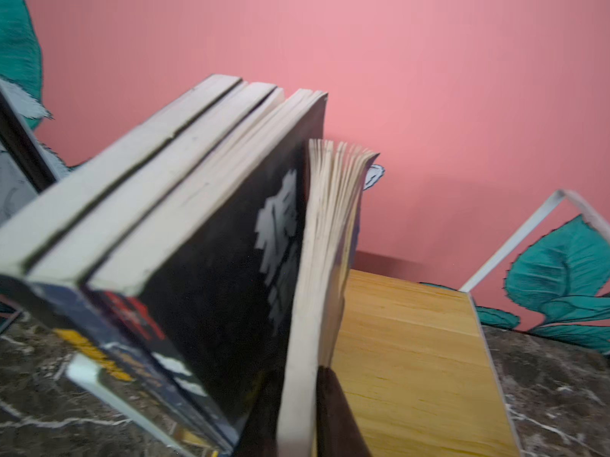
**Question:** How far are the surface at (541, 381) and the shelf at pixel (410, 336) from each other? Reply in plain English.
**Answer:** About 40.7 cm, straight-line.

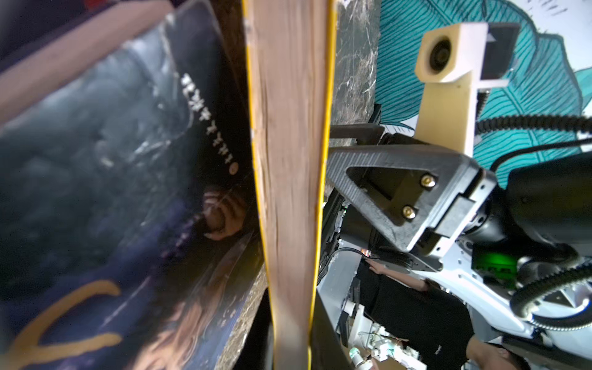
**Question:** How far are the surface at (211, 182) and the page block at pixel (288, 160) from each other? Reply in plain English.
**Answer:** About 3.9 cm, straight-line.

